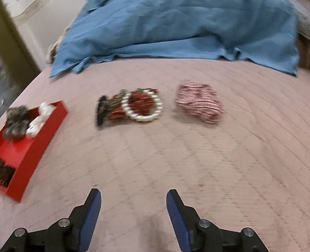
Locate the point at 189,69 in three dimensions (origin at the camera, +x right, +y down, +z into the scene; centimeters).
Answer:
(8.9, -14.4, 37.4)

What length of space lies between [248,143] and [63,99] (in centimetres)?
45.0

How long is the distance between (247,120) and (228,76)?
0.151 meters

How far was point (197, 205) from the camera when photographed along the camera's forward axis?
0.494ft

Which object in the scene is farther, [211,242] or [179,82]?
[179,82]

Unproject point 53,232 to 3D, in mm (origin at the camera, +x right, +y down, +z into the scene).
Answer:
(-50, 52, 53)

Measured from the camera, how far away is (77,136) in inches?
10.34

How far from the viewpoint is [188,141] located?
0.218 m

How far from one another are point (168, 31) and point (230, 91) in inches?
11.95

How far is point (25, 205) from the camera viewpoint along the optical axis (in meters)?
0.164

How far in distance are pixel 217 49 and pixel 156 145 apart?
1.314 ft

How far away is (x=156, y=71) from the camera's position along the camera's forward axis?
1.286 ft

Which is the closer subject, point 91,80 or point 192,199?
point 192,199

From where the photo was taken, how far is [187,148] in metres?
0.209

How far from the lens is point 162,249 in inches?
4.67

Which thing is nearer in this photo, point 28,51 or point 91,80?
point 91,80

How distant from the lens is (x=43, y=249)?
4.5 cm
